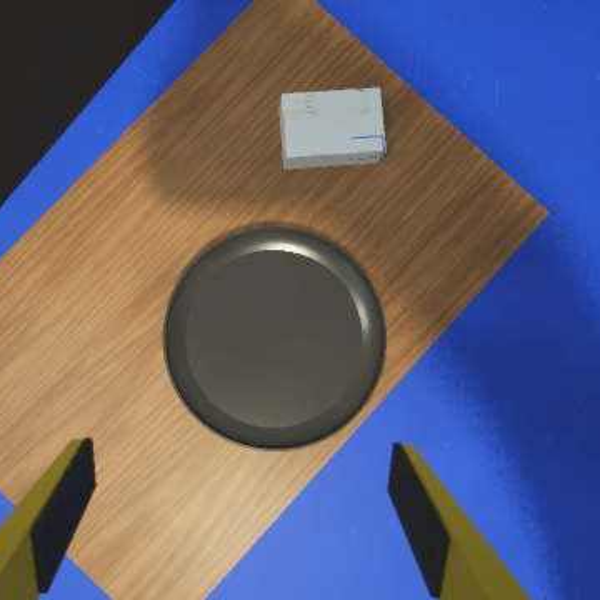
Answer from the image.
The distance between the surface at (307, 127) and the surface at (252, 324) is 13.9 centimetres.
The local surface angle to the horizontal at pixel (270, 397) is 0 deg.
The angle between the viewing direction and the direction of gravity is 8 deg.
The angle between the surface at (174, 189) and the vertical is 90 deg.
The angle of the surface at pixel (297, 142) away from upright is 90 deg.
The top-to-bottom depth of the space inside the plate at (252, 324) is 0.9 centimetres.
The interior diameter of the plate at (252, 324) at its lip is 15.0 centimetres.
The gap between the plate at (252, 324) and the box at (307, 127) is 4.5 centimetres.
